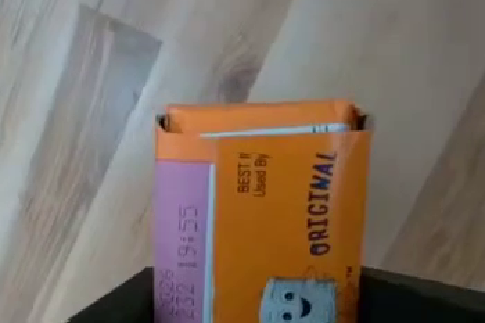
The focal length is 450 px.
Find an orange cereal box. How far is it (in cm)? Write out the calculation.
Location: (259, 208)
Edges: (156, 275), (358, 278)
Size in the image = √((358 − 156)² + (278 − 275)²) = 202 px
Physical size ≈ 3.7 cm
Distance = focal length × physical size / size in the image = 450 × 3.7 / 202 = 8.2 cm
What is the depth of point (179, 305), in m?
0.082
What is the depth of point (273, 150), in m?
0.075
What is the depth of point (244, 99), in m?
0.195
